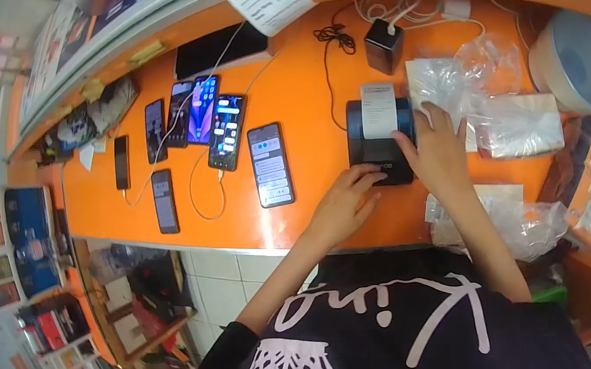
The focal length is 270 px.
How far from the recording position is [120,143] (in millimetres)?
741

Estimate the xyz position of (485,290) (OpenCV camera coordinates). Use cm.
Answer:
(22.6, 13.6, 24.9)

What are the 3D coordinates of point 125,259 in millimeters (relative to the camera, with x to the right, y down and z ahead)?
(-1029, 439, 1303)

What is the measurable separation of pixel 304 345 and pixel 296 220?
0.372 m

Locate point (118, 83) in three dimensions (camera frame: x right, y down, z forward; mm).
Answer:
(-591, -308, 679)

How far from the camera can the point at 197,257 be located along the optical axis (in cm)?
162.9

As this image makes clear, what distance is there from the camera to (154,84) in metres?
0.665

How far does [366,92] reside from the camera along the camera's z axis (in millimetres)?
433

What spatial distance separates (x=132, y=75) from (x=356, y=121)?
74.5 centimetres

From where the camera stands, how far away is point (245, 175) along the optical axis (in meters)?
0.596

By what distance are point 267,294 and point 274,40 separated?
517 mm

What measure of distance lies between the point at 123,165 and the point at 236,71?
0.495 metres

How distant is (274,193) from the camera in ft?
1.867

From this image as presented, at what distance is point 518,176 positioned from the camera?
427 mm

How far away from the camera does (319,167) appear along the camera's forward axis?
1.778 feet

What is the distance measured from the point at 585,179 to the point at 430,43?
1.351ft

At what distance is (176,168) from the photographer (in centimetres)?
67.0

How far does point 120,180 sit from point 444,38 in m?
0.999
